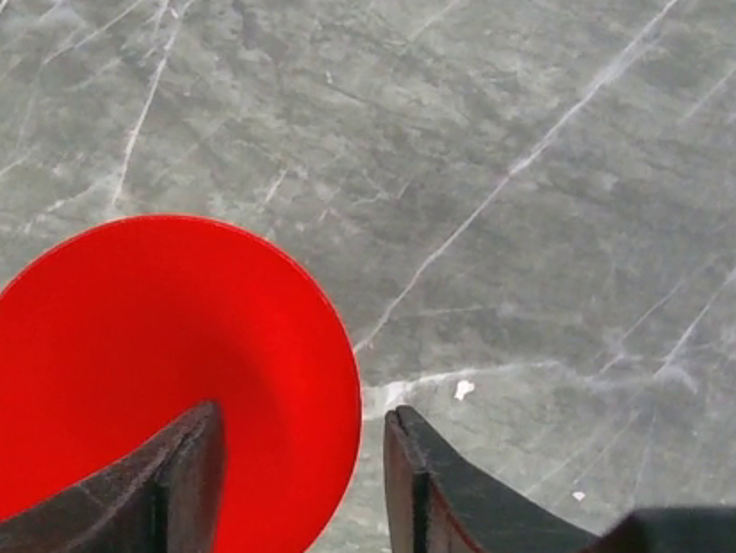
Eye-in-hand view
Query: Tell me: the point at (147, 411) or the point at (232, 115), which is nearer the camera? Answer in a sentence.
Result: The point at (147, 411) is in front.
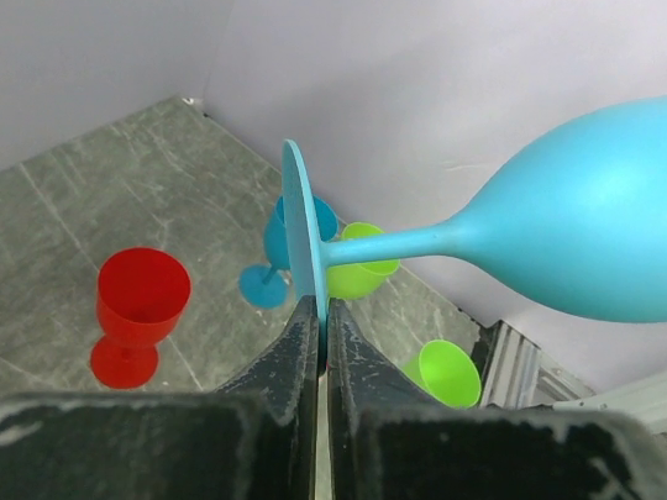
Query: Tell me: the point at (418, 3) or the point at (619, 219), which is nearer the camera? Answer in a sentence.
Result: The point at (619, 219) is in front.
